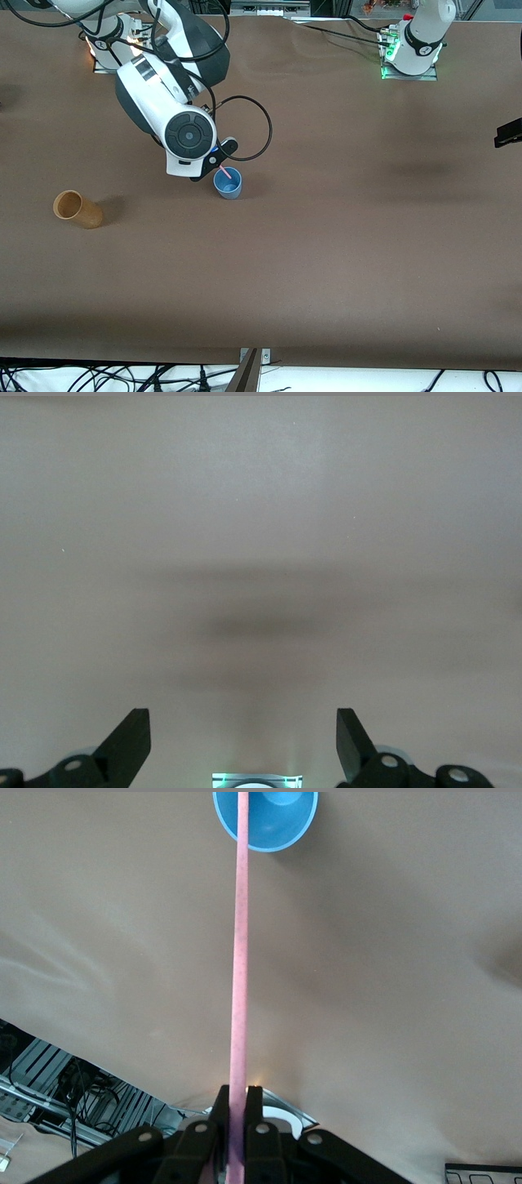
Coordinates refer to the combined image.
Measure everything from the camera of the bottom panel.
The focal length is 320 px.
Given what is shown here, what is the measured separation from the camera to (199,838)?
1.183 feet

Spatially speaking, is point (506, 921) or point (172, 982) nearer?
point (506, 921)

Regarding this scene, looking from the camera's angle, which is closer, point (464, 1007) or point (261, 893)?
point (261, 893)

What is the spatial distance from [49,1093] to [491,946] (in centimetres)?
146.5

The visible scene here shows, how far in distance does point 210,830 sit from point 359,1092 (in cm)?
53.1

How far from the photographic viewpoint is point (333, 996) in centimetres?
47.6

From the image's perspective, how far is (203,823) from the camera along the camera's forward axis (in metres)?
0.35

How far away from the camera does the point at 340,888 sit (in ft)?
1.21

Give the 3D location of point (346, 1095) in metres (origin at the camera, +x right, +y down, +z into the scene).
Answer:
(0.168, 0.214, 0.635)

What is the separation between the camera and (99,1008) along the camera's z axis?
59.2 cm

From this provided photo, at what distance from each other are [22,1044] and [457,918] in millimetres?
1544

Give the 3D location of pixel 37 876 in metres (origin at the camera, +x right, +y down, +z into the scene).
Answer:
(-0.311, -0.156, 0.430)

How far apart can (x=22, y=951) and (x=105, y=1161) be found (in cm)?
57.3

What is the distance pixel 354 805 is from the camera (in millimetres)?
313

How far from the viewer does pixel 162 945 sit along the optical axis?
471 millimetres

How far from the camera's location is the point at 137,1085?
76.4 centimetres
